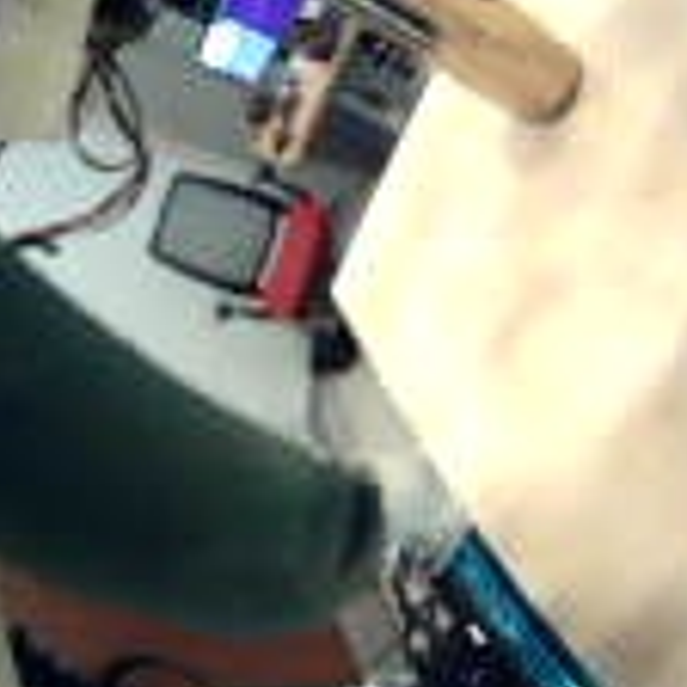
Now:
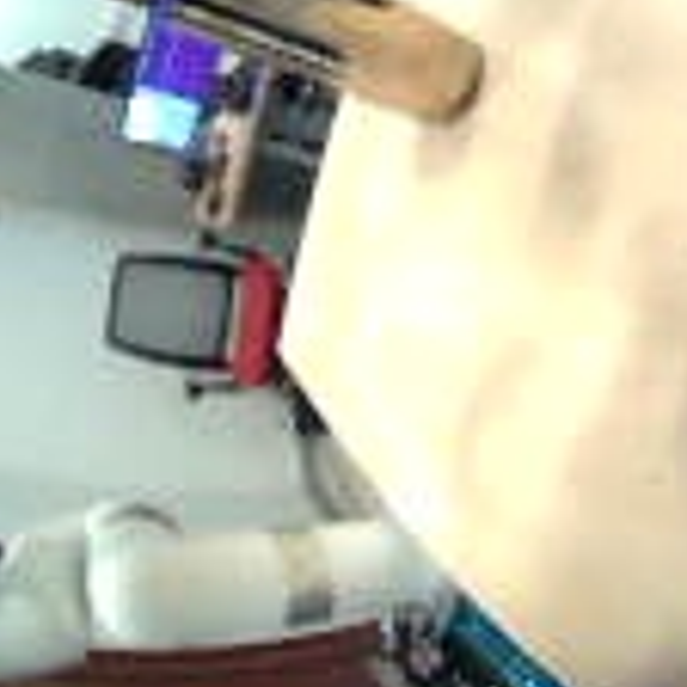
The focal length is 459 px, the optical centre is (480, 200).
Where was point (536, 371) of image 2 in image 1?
[583, 357]
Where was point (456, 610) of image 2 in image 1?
[460, 549]
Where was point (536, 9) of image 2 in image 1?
[639, 38]
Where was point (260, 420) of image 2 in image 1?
[280, 351]
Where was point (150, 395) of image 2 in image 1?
[181, 309]
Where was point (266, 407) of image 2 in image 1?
[288, 340]
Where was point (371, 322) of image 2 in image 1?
[431, 285]
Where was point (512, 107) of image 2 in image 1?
[602, 124]
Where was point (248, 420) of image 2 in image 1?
[268, 348]
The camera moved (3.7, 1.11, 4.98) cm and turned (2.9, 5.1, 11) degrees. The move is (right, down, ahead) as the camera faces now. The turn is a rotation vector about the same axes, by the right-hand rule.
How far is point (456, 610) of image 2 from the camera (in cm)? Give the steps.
In image 1: (460, 549)
Lens distortion: too large to triangulate
Depth ≈ 34.9 cm
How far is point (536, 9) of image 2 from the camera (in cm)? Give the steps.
In image 1: (639, 38)
Lens distortion: too large to triangulate
Depth ≈ 40.3 cm
